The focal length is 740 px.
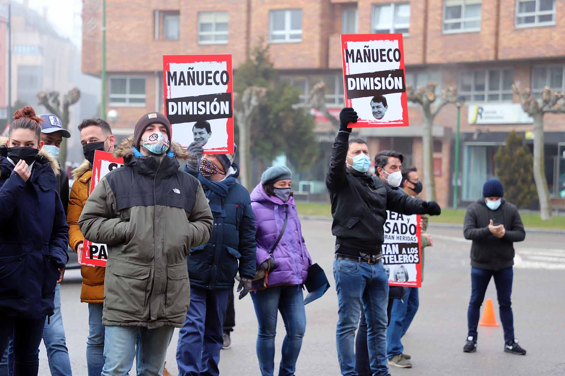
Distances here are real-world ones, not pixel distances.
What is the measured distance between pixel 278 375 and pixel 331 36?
35021mm

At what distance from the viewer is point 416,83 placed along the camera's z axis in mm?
38688

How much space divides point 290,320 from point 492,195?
303cm

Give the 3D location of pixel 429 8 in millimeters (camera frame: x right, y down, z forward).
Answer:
(7461, -9079, 37344)

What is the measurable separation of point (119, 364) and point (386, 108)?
320 cm

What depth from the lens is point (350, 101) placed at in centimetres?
607

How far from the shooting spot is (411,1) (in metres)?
37.8

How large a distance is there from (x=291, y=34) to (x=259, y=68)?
3.16 metres

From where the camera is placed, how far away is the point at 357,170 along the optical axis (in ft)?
18.5

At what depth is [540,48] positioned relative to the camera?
1366 inches

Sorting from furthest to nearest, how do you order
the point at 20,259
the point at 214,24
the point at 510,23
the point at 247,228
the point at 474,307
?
the point at 214,24
the point at 510,23
the point at 474,307
the point at 247,228
the point at 20,259

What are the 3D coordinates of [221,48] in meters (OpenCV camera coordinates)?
(-3.48, -7.91, 41.97)

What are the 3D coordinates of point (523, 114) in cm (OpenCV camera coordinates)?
(1177, -359, 3603)

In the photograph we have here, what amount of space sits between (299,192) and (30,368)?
3716 cm

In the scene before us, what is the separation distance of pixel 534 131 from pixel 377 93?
74.8ft

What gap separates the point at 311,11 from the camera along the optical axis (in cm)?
3984

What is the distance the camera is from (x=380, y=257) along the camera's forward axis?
5719mm

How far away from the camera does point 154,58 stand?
141ft

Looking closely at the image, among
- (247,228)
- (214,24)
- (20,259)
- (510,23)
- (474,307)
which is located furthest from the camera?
(214,24)

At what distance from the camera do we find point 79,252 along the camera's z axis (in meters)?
4.91

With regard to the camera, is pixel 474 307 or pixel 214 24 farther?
pixel 214 24

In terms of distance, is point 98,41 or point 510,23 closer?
point 510,23

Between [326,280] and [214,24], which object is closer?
[326,280]
